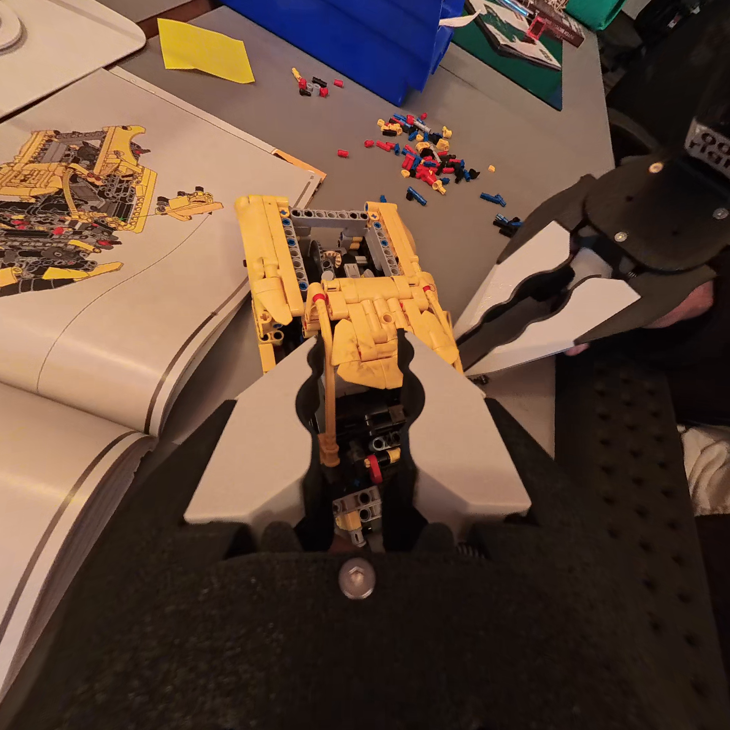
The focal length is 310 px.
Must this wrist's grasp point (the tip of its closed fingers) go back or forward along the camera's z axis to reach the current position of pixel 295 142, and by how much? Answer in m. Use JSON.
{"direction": "forward", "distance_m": 0.139}

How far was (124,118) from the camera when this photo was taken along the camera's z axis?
0.238 m

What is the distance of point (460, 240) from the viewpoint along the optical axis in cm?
31.0

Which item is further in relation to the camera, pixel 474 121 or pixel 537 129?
pixel 537 129

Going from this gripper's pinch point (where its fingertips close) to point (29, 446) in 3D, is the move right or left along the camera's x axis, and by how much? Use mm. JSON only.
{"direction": "left", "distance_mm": 129}

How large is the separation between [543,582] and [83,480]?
15.1 centimetres

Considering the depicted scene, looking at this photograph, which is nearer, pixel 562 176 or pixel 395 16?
pixel 395 16

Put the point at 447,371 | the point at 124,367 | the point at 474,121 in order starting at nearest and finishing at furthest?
the point at 447,371 < the point at 124,367 < the point at 474,121

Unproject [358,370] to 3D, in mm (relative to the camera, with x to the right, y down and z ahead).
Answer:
(-3, 3, 142)

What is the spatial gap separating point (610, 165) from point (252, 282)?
66.0 cm

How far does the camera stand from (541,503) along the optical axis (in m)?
0.065

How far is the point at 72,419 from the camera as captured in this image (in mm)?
134

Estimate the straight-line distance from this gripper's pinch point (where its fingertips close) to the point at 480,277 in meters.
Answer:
0.195

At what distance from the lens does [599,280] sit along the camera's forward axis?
176 millimetres

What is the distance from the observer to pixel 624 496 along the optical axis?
0.709 feet

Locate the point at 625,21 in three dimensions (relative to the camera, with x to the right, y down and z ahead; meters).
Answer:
(3.271, -4.306, 3.843)

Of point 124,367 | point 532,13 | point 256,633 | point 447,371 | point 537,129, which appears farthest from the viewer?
point 532,13

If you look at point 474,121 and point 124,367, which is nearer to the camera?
point 124,367

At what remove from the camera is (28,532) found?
10.7 centimetres

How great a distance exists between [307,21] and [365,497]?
479mm

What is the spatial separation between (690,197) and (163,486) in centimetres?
26.6

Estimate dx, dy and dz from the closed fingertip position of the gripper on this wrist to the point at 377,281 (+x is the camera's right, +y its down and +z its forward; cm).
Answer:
(0.7, -3.1, 1.3)

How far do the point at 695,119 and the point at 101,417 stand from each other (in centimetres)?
31.1

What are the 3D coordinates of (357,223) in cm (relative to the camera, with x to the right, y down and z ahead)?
(-0.5, -9.8, 21.2)

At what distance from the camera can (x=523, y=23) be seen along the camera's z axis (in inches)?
26.56

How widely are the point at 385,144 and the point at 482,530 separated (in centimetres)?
38.1

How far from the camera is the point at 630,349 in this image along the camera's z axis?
284 millimetres
